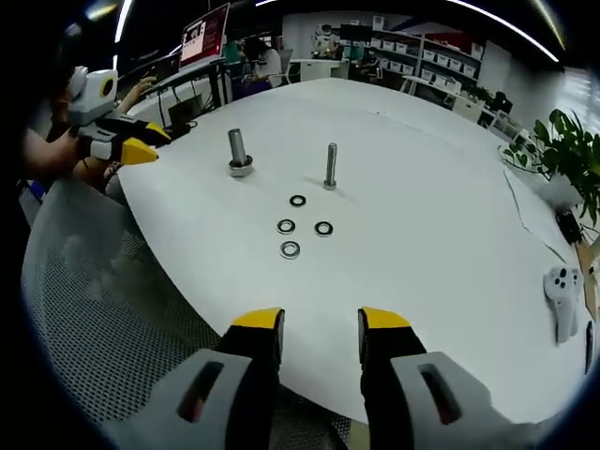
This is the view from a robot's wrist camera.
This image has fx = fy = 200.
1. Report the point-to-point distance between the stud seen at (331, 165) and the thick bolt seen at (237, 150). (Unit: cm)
12.9
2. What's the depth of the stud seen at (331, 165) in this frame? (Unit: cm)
22.7
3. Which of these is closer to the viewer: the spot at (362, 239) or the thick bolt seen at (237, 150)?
spot at (362, 239)
